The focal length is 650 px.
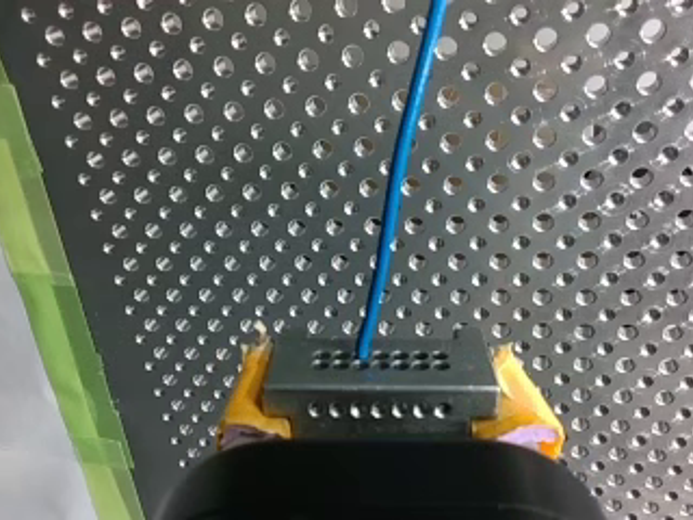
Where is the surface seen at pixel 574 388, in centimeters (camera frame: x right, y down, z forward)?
(12.1, 6.8, 33.9)

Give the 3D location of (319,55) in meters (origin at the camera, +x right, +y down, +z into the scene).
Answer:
(-0.012, -0.089, 0.287)

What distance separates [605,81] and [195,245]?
0.703 feet

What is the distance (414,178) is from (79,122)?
17.0 centimetres

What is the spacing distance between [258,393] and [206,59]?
0.719ft

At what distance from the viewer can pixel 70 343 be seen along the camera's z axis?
0.407 m

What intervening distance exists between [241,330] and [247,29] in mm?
163

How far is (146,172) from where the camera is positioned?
335mm

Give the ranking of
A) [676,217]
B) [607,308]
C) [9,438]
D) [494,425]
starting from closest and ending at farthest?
1. [494,425]
2. [676,217]
3. [607,308]
4. [9,438]

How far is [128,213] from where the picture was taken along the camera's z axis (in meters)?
0.352

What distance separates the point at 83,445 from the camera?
45.3 cm

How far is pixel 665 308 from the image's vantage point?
30.5 centimetres

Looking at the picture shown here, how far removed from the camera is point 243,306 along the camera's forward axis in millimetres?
362

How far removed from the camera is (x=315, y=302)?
1.148 feet

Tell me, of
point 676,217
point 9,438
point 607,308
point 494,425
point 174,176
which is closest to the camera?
point 494,425

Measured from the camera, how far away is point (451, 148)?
0.295 m

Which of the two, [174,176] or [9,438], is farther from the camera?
[9,438]

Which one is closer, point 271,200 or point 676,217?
point 676,217

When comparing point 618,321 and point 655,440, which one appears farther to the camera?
point 655,440

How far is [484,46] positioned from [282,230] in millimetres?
132

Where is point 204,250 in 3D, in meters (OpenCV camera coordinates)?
(-0.075, -0.005, 0.350)

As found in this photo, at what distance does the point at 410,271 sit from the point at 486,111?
0.291 ft

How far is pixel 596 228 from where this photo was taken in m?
0.294
